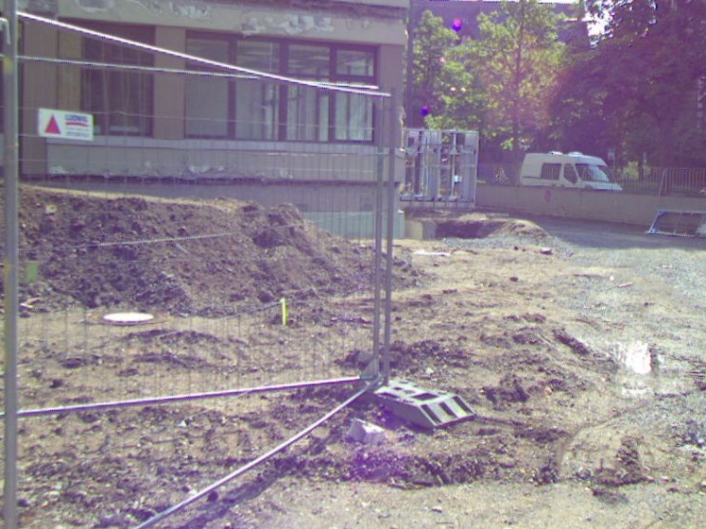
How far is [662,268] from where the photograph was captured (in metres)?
15.7

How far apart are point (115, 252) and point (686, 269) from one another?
974cm

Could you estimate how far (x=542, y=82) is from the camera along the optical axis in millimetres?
35039

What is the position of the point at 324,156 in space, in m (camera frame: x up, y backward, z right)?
(2.65, -23.74, -0.71)

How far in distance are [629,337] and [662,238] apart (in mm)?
15003

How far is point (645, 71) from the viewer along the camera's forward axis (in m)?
30.8

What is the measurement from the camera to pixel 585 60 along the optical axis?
3259cm

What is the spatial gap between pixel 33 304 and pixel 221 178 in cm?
1350

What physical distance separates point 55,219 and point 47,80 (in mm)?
11228

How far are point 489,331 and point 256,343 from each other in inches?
86.8

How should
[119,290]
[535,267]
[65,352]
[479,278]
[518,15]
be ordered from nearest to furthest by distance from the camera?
[65,352] → [119,290] → [479,278] → [535,267] → [518,15]

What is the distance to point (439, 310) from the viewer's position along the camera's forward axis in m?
10.5

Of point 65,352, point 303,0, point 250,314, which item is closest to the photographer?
point 65,352

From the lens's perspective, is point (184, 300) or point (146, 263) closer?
point (184, 300)

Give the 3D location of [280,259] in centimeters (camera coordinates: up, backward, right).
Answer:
(7, -1191, -91)

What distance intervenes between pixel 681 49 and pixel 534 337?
25174 mm

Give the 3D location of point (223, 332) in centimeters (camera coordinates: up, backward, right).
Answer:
(-58, -858, -116)

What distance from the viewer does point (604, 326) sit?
973cm

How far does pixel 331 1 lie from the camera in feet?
77.2

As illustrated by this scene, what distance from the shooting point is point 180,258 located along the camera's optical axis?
1096cm

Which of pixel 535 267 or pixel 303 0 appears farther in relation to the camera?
pixel 303 0

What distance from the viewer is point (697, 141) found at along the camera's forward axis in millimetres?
62196

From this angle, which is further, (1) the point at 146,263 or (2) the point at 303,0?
(2) the point at 303,0
